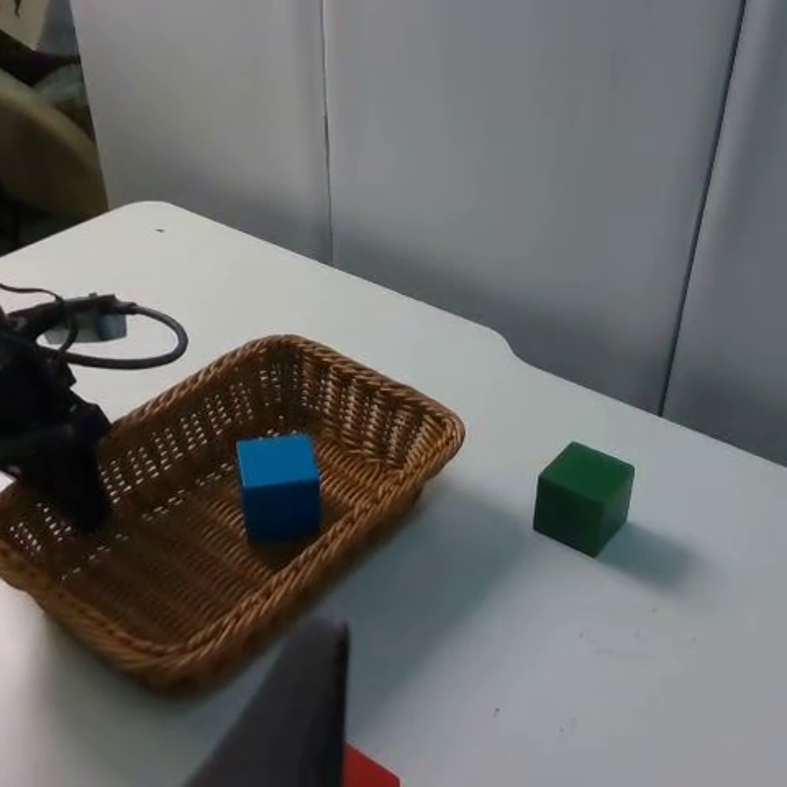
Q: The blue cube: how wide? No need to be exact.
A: Roughly 2 inches
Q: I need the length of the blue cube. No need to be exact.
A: Roughly 3 inches
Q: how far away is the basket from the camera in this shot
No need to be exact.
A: Roughly 29 inches
